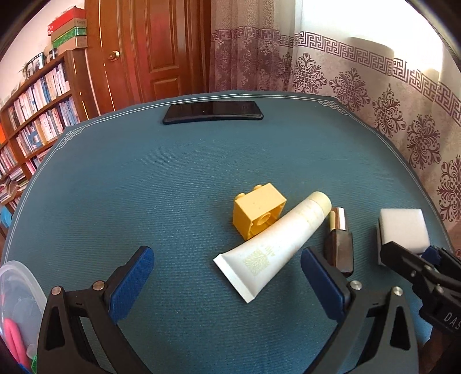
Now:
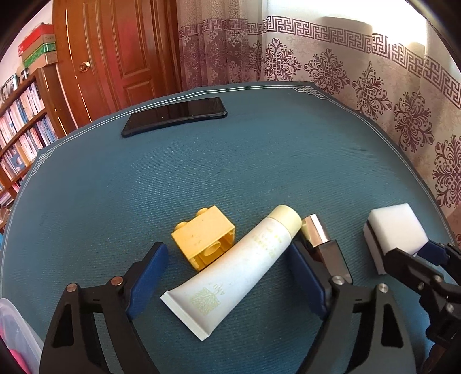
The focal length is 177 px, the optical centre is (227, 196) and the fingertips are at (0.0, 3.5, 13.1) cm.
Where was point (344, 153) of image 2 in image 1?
[361, 162]
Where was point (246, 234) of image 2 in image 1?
[291, 210]
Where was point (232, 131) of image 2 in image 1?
[268, 132]
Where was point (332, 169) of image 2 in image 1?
[351, 173]
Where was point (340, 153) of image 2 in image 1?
[358, 162]
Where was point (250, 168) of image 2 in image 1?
[286, 163]
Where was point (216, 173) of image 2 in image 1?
[258, 164]
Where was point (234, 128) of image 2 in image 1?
[269, 129]
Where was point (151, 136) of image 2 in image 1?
[192, 127]
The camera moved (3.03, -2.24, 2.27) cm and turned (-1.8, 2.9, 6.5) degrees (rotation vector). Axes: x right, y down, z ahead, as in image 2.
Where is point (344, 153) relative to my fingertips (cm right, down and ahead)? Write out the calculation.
Same point in image 1: (361, 162)
Lens distortion: too large to triangulate
Depth ~ 18.5 cm
Right of the camera ~ 14.9 cm
Down from the camera ~ -5.5 cm
Offset = (right, down, depth) - fingertips = (14.9, -5.5, 18.5) - (0.0, 3.5, 13.1) = (14.9, -9.0, 5.4) cm
Would the fingertips close on that exact spot? no
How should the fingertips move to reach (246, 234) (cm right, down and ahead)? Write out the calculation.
Same point in image 1: (291, 210)
Lens distortion: small
With the camera's turn undone = (291, 210) rotated by (1.8, -2.9, -6.5) degrees = (282, 198)
Disparity in x = 282 - 246 = 36 px
Pixels from centre = 282 - 227 = 55 px
Depth = (focal length * move right - pixels from centre * move ahead) / disparity = (177 * 3.03 - 55 * 2.27) / 36 = (536.31 - 124.85) / 36 = 411.46 / 36 = 11.4 cm
Right of the camera = (x - centre x) * depth / focal length = (246 - 227) * 11.4 / 177 = 1.2 cm
Down from the camera = (y - centre y) * depth / focal length = (234 - 196) * 11.4 / 177 = 2.4 cm
Offset = (right, down, depth) - fingertips = (1.2, 2.4, 11.4) - (0.0, 3.5, 13.1) = (1.2, -1.1, -1.7) cm
Would the fingertips close on that exact spot? maybe
